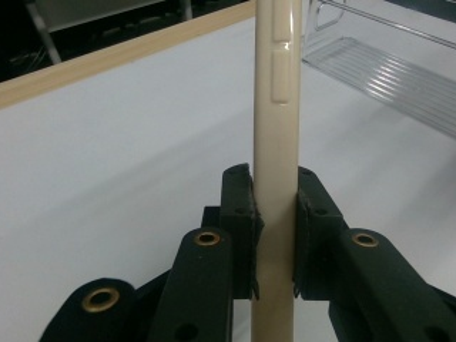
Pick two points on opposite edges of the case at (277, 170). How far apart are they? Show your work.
Physical size ≈ 1.2 cm
Endpoints: (254, 170), (297, 171)
Size in the image = sqrt((297 - 254)^2 + (171 - 170)^2) = 43 px
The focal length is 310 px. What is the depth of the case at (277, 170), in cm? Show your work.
Depth = focal length * physical size / size in the image = 310 * 1.2 / 43 = 8.7 cm
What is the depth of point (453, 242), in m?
0.206
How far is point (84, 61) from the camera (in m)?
0.398
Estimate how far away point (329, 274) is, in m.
0.078
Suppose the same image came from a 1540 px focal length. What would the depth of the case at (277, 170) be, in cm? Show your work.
Depth = focal length * physical size / size in the image = 1540 * 1.2 / 43 = 43.0 cm
